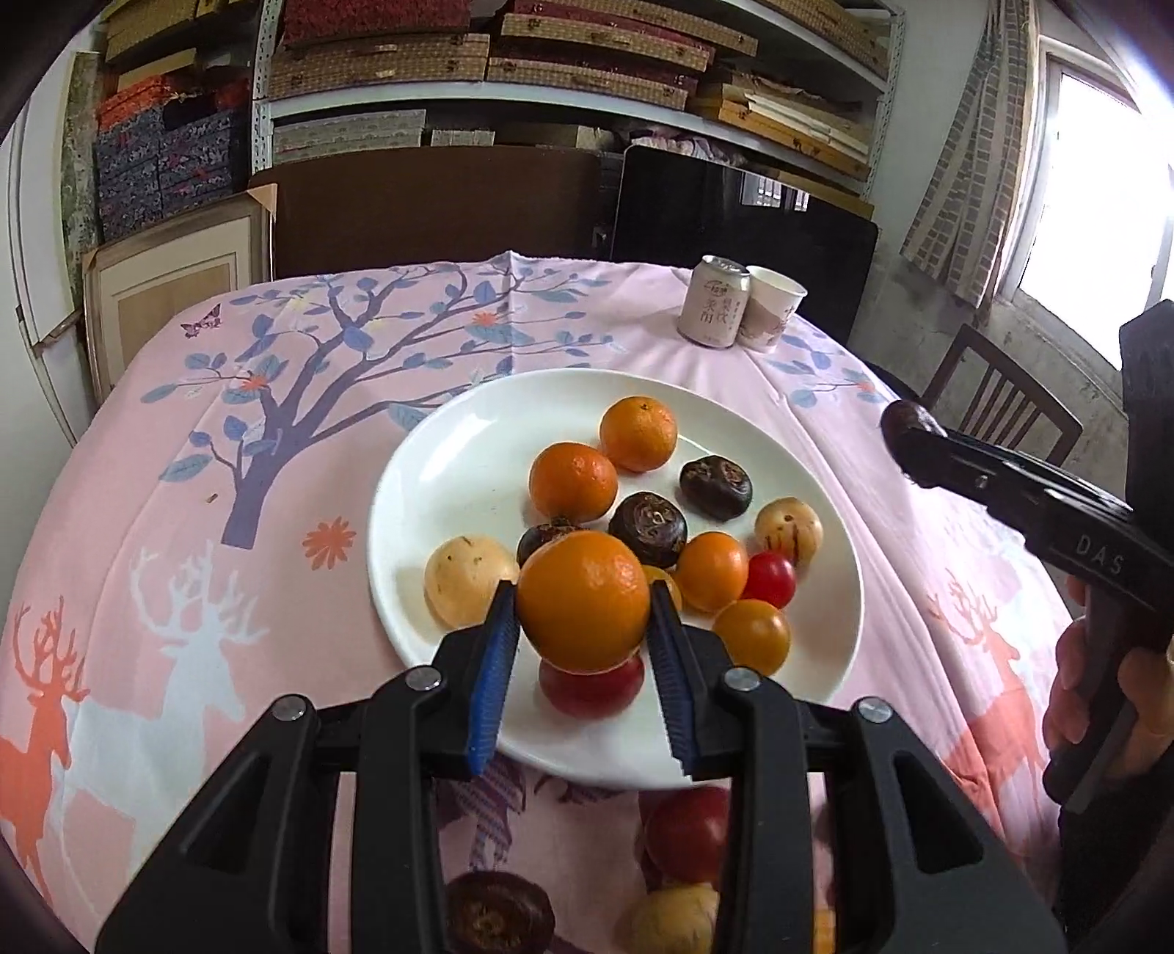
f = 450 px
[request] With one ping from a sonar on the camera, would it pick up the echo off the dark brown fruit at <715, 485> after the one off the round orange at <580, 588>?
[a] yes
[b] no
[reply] [a] yes
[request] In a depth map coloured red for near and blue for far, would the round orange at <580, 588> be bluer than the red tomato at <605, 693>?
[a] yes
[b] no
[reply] [b] no
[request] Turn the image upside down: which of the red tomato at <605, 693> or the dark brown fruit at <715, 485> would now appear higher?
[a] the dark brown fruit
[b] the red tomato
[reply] [b] the red tomato
